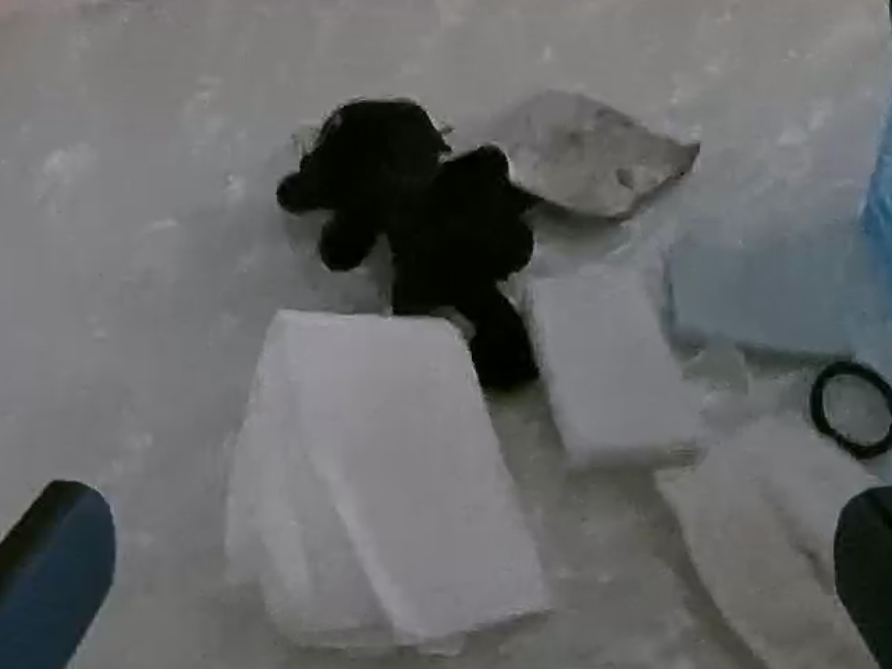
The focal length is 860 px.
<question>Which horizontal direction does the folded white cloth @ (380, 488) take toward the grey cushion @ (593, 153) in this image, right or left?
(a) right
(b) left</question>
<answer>a</answer>
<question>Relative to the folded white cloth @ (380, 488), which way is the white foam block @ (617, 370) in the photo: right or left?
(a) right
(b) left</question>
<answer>a</answer>
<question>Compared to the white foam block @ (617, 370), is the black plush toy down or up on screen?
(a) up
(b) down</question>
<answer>a</answer>
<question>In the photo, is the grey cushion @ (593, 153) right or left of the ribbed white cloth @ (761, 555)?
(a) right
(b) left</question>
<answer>b</answer>
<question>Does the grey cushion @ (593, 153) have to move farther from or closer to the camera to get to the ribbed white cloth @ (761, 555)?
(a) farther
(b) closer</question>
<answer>b</answer>
